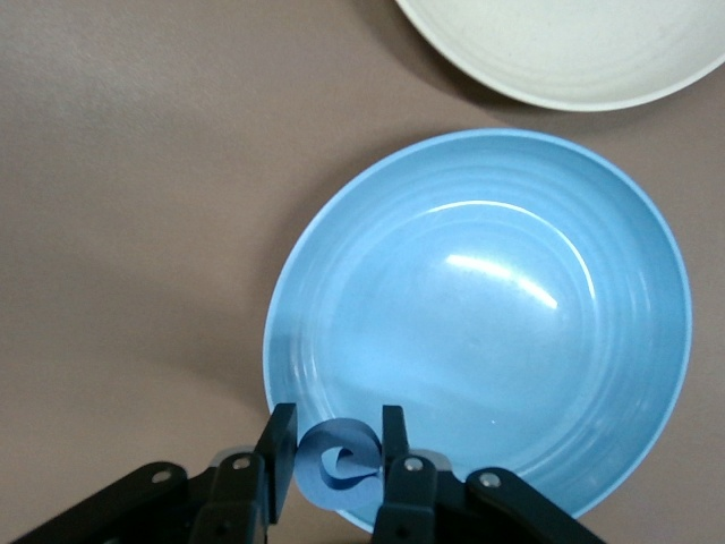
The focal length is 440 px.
[request] Depth ordering question: the blue letter at (335,466) in front of the spot at pixel (201,111) relative to the camera? Reply YES or NO.
[reply] YES.
[request] Estimate how far from the lens the spot at pixel (218,169) is. Answer in metres.
[reply] 0.195 m.
[request] checking depth order, the spot at pixel (693,508) or the spot at pixel (530,254) nearer the camera?
[reply] The spot at pixel (530,254).
[request] Depth estimate for the spot at pixel (67,81), please. Answer in metres.
[reply] 0.182 m.
